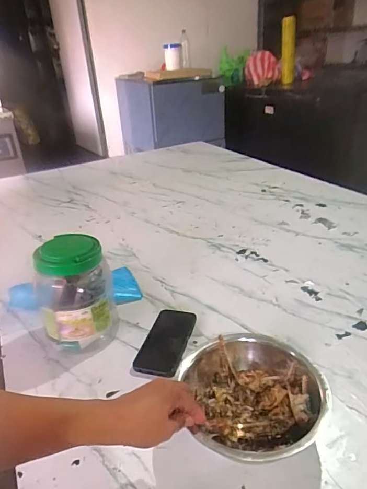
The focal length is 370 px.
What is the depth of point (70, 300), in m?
0.650
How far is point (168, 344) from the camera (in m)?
0.719
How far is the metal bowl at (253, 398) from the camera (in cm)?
54.9
